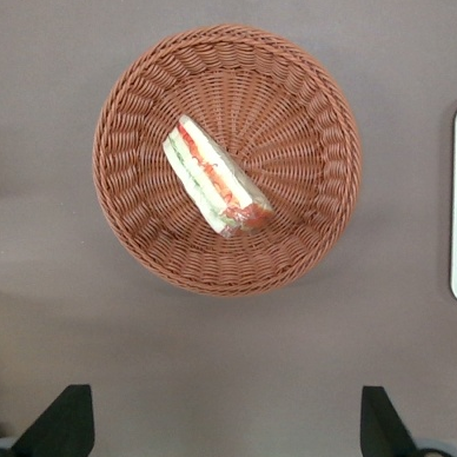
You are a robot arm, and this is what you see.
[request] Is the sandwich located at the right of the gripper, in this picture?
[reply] No.
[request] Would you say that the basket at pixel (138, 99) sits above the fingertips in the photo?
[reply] Yes.
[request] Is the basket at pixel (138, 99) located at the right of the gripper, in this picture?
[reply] No.
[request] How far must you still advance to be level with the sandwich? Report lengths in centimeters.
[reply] Approximately 31.0 cm.
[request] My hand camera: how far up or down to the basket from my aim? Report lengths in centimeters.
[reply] Up 15.5 cm.
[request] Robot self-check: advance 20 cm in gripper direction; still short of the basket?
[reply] Yes.
